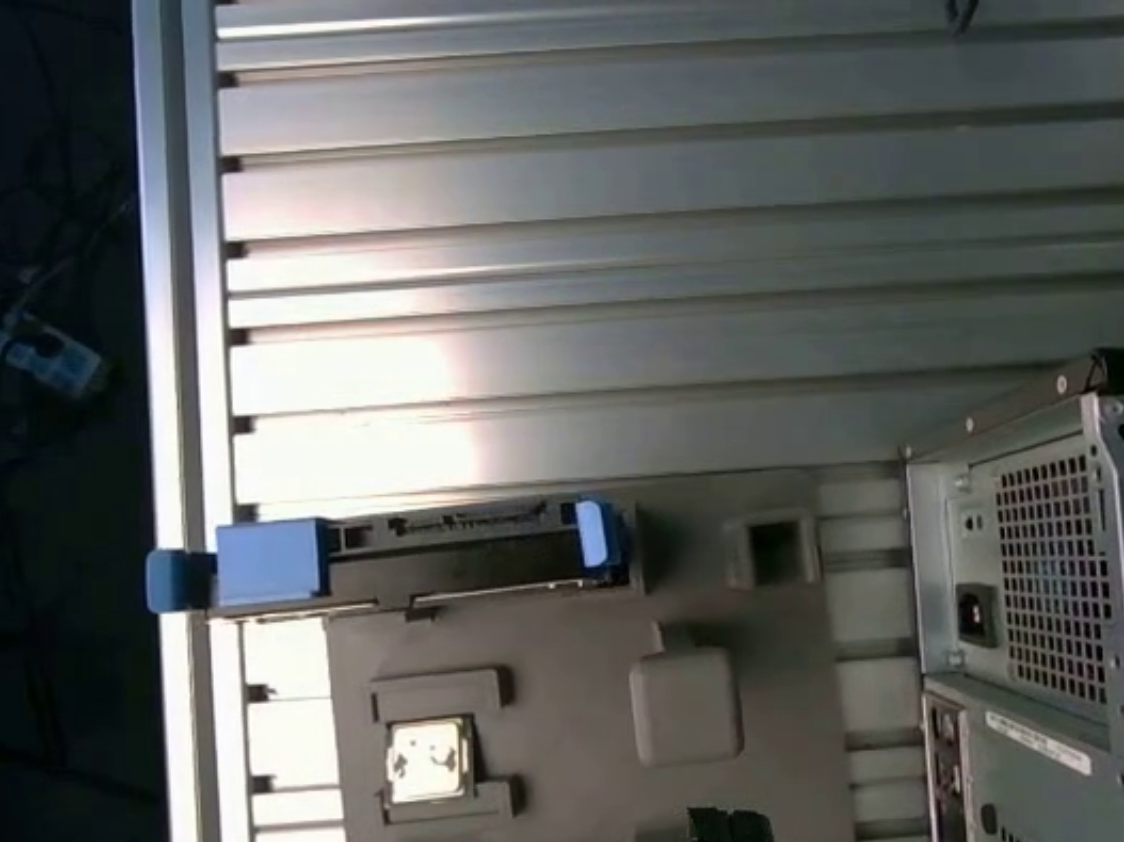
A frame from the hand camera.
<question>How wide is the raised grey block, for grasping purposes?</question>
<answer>Looks like 0.028 m.</answer>
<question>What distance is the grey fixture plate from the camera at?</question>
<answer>That's 0.368 m.</answer>
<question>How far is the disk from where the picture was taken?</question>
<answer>0.219 m.</answer>
